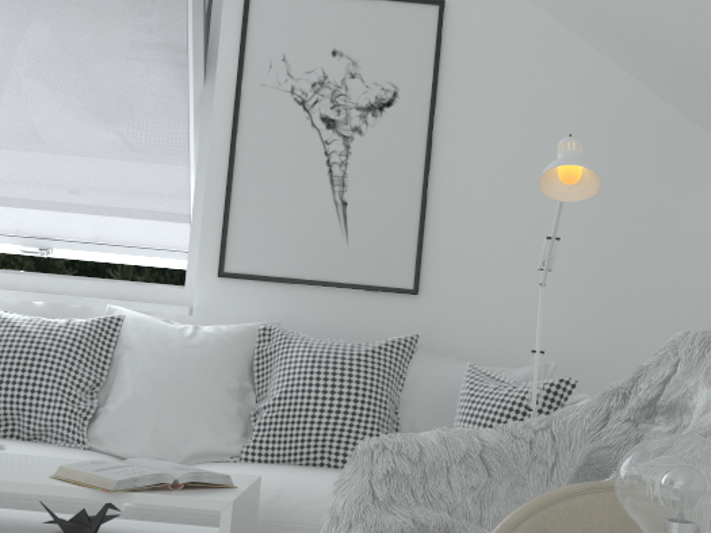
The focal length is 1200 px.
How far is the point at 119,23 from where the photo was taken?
14.7 feet

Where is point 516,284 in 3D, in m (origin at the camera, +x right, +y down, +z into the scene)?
(0.58, 0.07, 4.30)

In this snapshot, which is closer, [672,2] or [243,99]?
[672,2]

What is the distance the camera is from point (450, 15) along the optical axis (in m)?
4.36

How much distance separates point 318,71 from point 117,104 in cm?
82

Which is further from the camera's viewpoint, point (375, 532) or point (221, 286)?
point (221, 286)

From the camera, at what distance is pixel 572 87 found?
14.2ft

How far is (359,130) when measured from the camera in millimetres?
4348

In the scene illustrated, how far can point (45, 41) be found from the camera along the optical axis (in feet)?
14.9

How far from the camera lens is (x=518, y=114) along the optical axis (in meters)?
4.33

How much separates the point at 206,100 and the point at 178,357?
1.14 m

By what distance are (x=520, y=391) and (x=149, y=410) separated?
1157mm

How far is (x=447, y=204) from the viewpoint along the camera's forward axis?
4.33 m

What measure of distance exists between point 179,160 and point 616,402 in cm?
256

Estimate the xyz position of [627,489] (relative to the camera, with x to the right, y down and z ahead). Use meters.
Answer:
(0.36, 0.30, 1.56)

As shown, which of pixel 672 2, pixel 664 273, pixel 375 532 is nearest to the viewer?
pixel 375 532

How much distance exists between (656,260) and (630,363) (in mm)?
383

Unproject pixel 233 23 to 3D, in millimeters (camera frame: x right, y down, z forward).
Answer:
(-436, -876, 4405)

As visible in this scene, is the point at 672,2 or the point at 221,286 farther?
the point at 221,286

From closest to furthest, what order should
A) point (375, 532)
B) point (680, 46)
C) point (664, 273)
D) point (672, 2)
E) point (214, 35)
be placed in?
point (375, 532), point (672, 2), point (680, 46), point (664, 273), point (214, 35)

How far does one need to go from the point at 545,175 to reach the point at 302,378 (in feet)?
4.51

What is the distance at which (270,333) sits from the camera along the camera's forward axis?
3976 millimetres

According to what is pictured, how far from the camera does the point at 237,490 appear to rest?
271 cm
